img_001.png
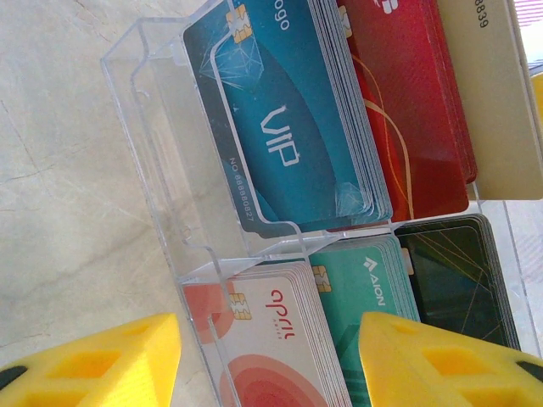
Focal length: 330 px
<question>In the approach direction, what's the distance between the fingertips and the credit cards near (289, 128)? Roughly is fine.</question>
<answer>about 5 cm</answer>
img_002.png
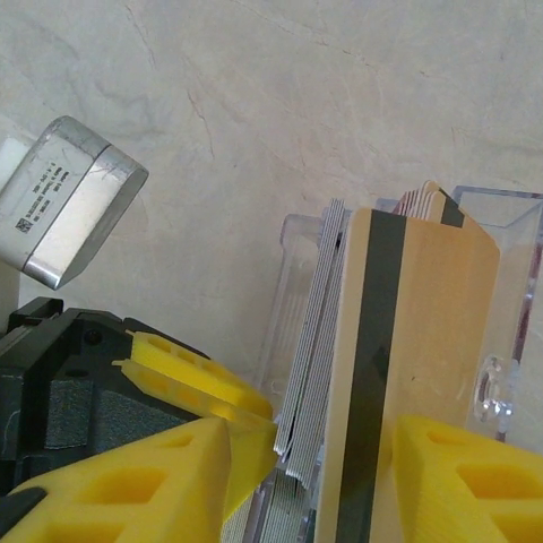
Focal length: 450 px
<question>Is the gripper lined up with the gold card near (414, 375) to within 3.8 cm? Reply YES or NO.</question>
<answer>YES</answer>
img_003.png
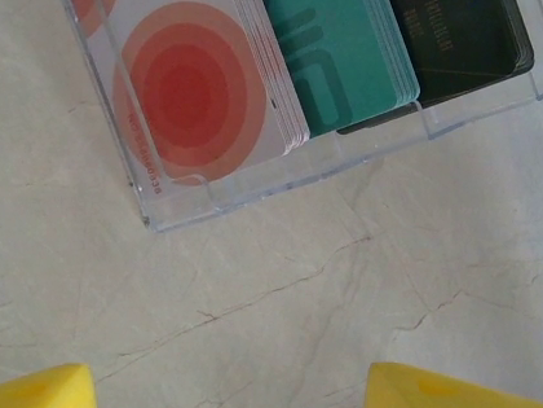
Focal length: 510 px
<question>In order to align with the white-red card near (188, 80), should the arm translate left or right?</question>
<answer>left</answer>
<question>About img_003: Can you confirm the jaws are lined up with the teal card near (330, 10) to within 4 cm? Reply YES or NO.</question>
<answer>NO</answer>
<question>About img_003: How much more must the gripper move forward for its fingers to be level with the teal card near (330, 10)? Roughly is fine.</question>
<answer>about 8 cm</answer>
